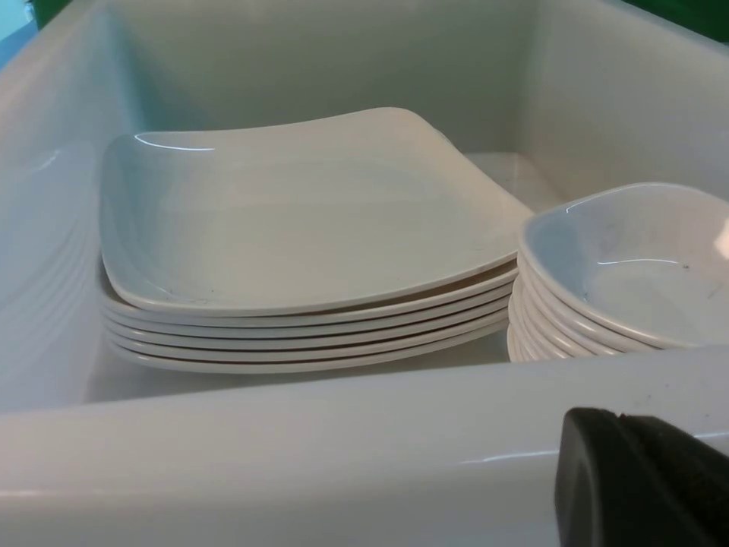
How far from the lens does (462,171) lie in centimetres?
44.9

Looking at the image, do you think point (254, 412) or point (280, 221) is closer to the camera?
point (254, 412)

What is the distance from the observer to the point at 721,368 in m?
0.148

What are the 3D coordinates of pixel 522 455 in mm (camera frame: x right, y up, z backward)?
(29, -33, -124)

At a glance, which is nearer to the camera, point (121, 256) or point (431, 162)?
point (121, 256)

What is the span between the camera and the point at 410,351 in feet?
1.129

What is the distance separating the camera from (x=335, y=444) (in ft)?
0.415

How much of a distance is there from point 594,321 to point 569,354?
19mm

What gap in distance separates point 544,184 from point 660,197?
0.231 m

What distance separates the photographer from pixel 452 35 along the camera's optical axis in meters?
0.563

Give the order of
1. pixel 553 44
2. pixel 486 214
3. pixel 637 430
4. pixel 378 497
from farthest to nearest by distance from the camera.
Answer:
1. pixel 553 44
2. pixel 486 214
3. pixel 378 497
4. pixel 637 430

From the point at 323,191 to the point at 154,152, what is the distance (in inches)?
4.86

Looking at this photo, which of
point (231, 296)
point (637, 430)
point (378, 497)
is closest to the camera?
point (637, 430)

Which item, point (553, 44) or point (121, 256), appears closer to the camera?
point (121, 256)

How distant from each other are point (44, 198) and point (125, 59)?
244 millimetres

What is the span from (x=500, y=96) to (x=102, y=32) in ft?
1.056

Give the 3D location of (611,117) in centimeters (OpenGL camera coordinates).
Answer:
(17.0, 10.7, -47.5)

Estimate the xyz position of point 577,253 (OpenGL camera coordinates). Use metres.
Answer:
(0.099, 0.009, -0.318)

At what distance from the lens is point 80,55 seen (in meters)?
0.436

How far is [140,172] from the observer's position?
1.455 ft

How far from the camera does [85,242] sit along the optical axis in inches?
14.53

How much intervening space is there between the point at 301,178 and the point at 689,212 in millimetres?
239

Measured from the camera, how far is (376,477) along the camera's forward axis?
12.2 cm
